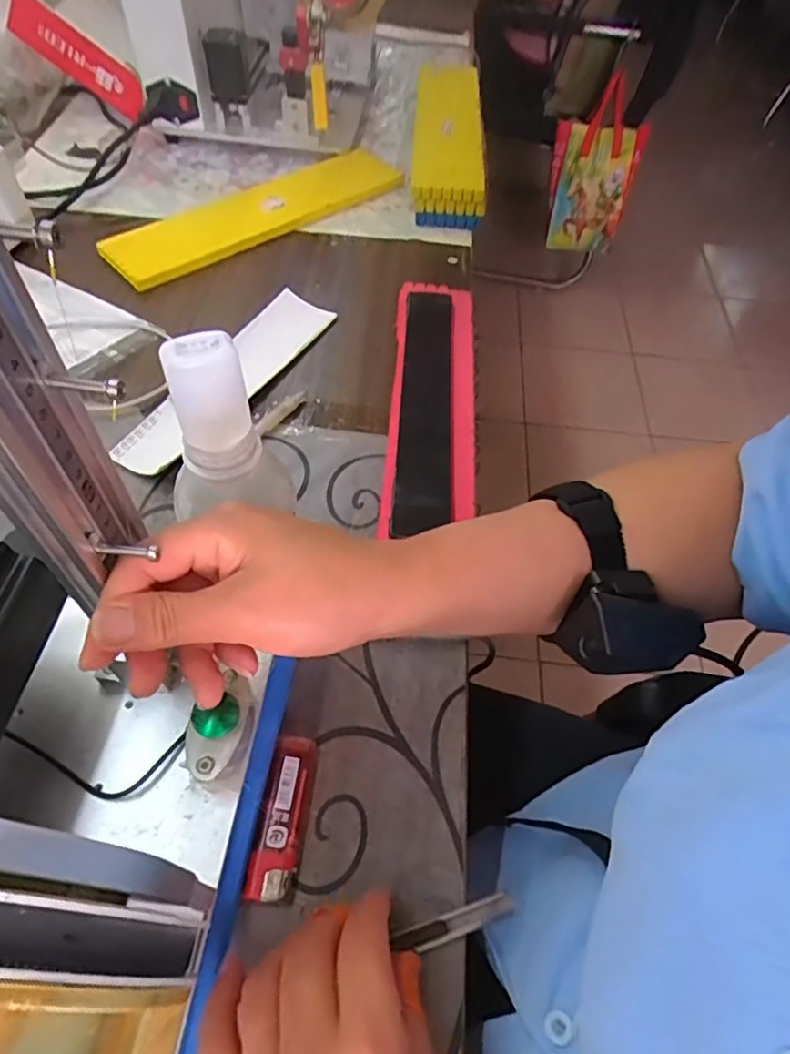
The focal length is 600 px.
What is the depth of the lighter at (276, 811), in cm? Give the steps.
Edge pixels: (302, 737), (263, 903)
Actual size ≈ 9.0 cm
Size in the image = √((302 - 263)² + (903 - 737)²) = 171 px
Distance from the camera = focal length × actual size / size in the image = 600 × 9.0 / 171 = 31.6 cm
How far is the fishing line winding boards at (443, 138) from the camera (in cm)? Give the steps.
Edge pixels: (448, 65), (447, 228)
Actual size ≈ 20.3 cm
Size in the image = √((448 - 447)² + (228 - 65)²) = 163 px
Distance from the camera = focal length × actual size / size in the image = 600 × 20.3 / 163 = 74.7 cm
